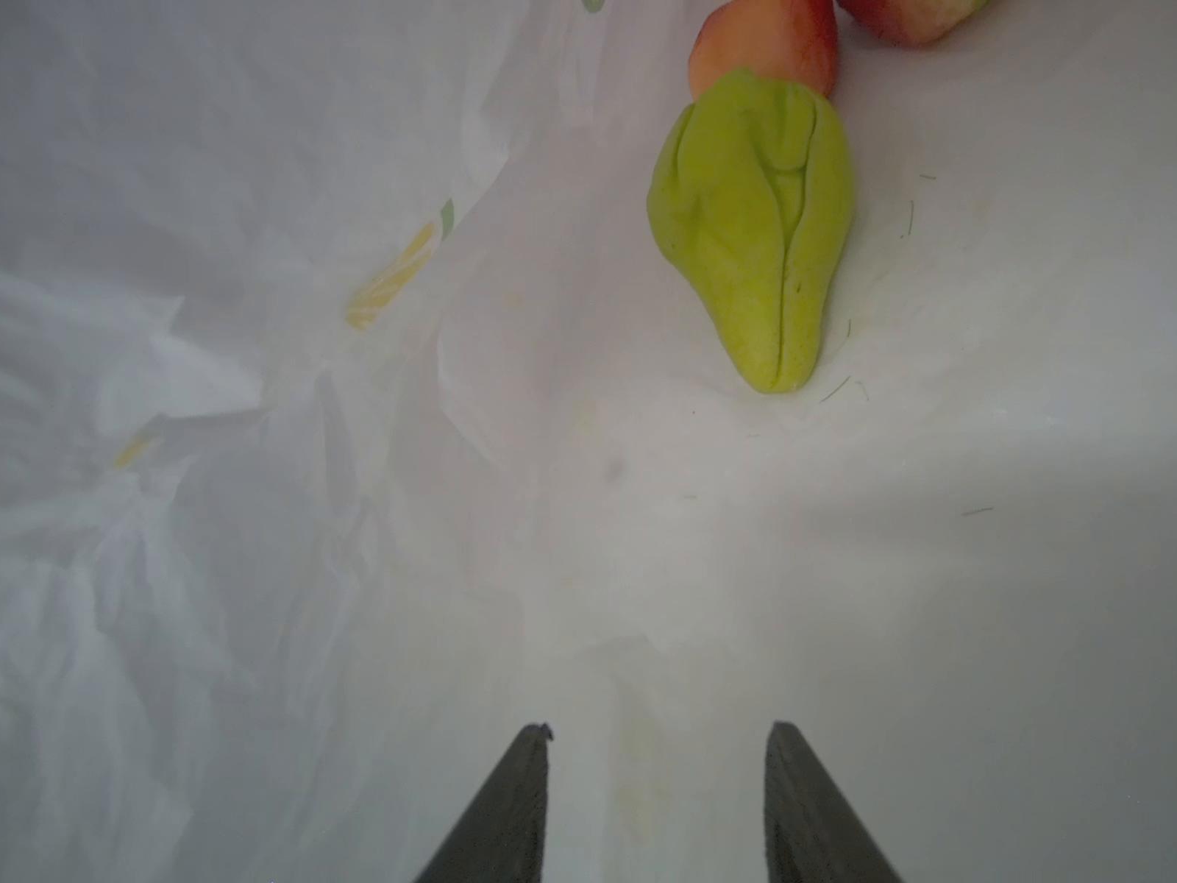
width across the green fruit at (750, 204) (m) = 0.060
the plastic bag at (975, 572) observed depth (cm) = 11.6
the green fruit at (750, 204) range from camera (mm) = 142
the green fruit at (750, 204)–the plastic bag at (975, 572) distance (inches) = 4.2
